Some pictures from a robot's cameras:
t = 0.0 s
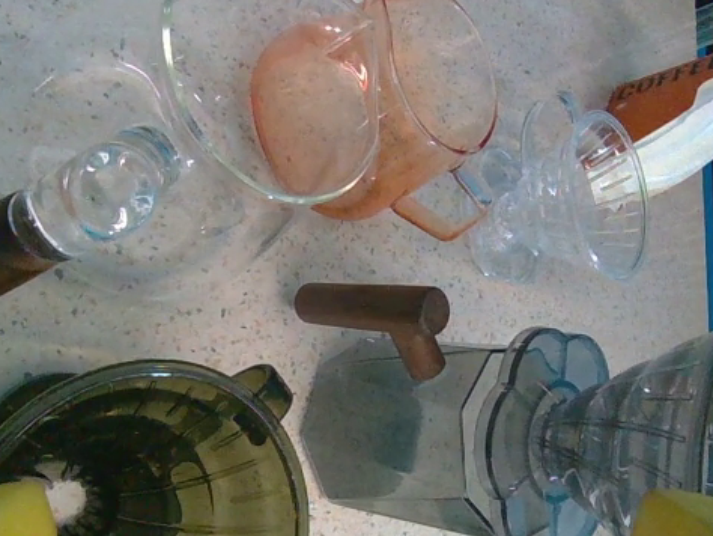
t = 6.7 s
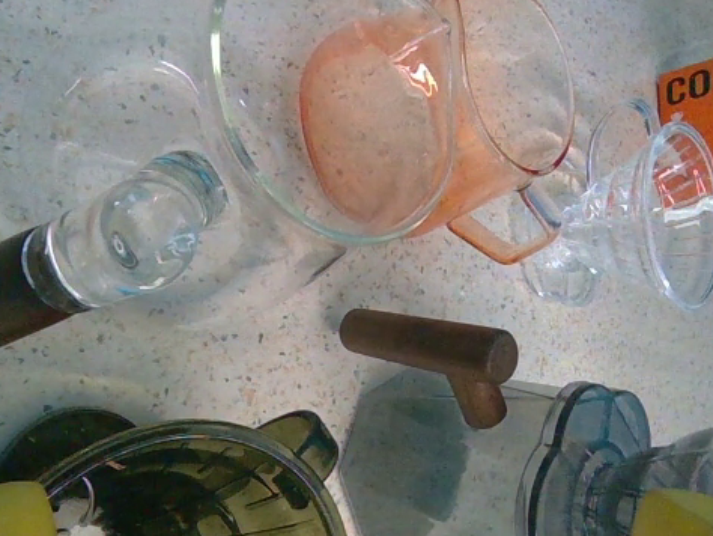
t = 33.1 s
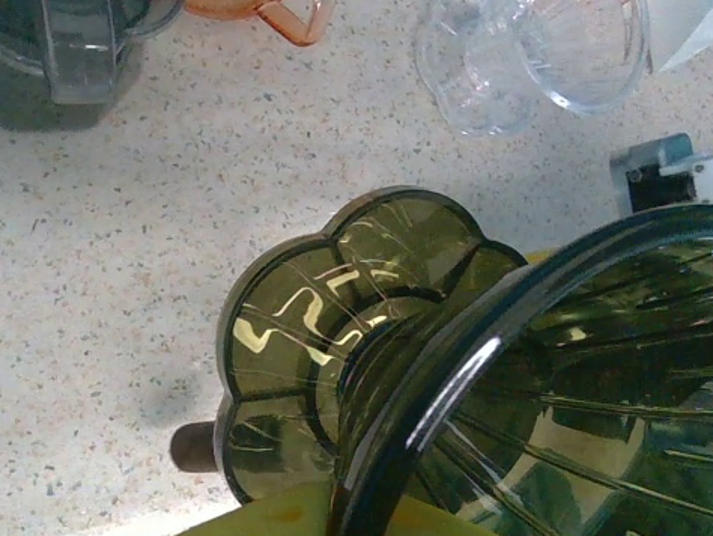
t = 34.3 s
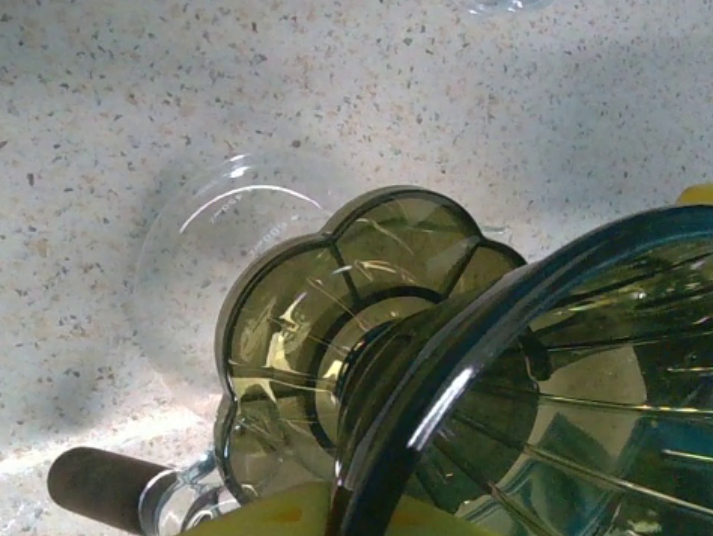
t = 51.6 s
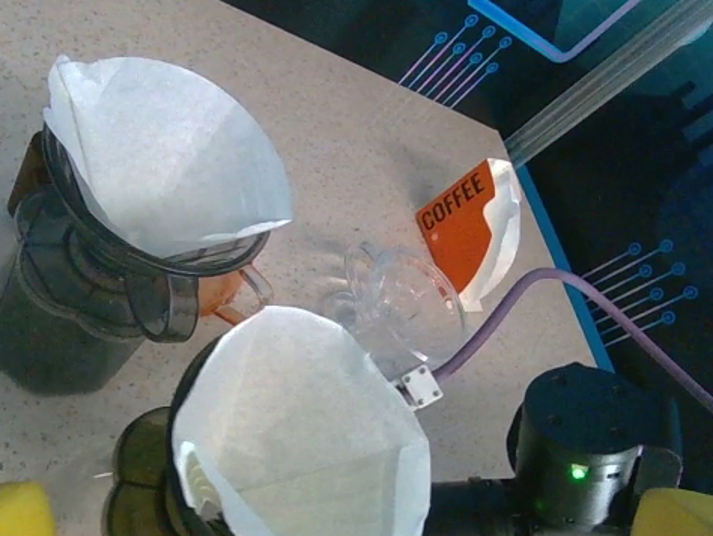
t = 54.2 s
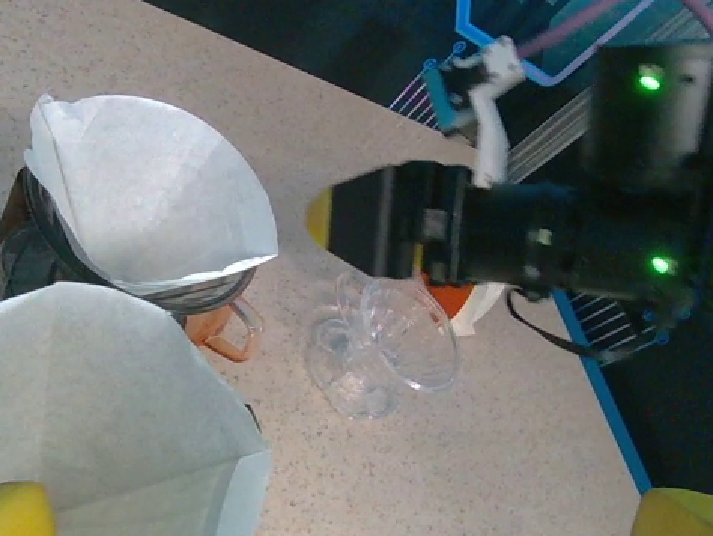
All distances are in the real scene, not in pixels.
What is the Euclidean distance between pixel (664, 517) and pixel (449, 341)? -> Somewhere around 421mm.
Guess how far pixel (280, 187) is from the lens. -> Pixel (280, 187) sits about 601mm away.
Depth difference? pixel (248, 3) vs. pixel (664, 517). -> My estimate is 575mm.
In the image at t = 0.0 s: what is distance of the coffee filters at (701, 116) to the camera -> About 488mm from the camera.
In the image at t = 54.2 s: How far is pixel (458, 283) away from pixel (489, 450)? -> approx 326mm
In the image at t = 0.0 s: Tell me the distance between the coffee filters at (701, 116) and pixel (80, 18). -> ~463mm
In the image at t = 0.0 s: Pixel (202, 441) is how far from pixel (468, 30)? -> The distance is about 212mm.
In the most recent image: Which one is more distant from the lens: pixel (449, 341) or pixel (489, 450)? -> Pixel (489, 450) is further.
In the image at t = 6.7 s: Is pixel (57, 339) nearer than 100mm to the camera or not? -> No
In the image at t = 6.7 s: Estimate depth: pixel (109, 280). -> Depth: 107mm.
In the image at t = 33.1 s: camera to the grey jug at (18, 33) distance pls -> Looks like 174mm.
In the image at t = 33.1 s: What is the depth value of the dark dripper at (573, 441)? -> 147mm or so.
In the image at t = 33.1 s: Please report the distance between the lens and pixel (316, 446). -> That's 139mm.
